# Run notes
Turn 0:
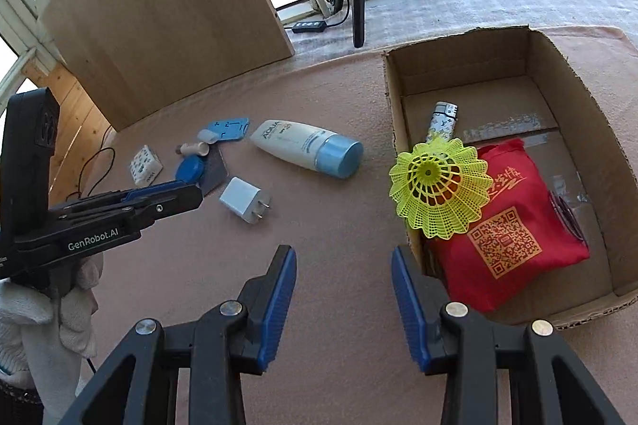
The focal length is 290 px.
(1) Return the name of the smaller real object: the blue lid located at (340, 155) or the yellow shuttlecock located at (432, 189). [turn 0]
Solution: the blue lid
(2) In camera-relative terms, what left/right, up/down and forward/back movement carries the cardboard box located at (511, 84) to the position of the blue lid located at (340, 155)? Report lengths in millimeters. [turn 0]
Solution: 184 millimeters left, 80 millimeters down, 0 millimeters back
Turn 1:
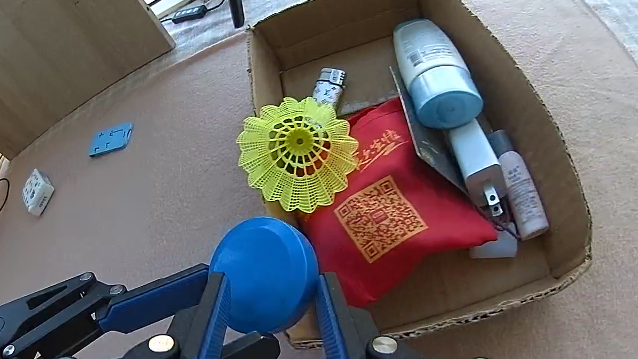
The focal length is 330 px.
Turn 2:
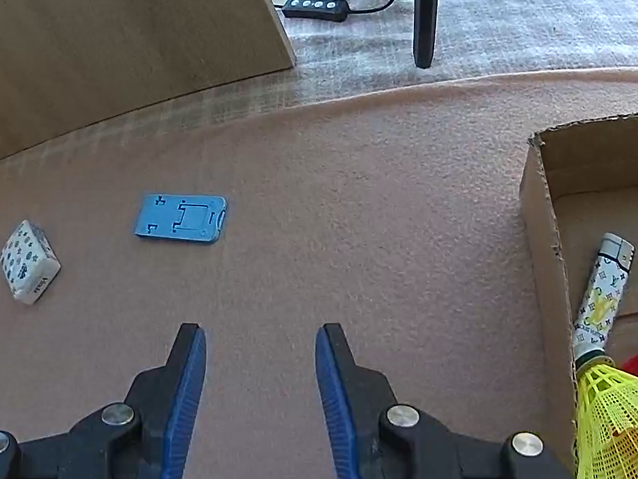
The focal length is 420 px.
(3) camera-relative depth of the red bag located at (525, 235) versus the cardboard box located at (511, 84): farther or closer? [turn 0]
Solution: closer
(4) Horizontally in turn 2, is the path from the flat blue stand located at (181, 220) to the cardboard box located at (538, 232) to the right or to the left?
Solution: right
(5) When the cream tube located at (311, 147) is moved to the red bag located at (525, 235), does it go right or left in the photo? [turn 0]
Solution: right
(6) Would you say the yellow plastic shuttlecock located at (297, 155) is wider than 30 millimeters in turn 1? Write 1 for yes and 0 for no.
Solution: 1
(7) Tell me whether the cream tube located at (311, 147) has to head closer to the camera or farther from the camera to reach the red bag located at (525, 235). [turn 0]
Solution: closer
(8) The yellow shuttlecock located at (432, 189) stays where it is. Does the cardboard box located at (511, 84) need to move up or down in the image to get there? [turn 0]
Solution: down
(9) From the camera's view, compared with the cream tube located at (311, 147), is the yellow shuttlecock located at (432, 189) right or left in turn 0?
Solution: right
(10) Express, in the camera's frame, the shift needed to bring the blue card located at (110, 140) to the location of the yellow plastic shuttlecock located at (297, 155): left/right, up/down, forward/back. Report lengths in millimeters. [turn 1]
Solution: 228 millimeters right, 50 millimeters down, 203 millimeters back
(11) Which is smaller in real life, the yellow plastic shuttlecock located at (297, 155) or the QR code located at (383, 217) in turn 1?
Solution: the QR code
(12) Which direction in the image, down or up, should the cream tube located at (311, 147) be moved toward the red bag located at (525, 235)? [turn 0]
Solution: down
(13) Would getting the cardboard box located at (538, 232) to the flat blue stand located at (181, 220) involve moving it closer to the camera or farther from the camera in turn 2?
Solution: farther
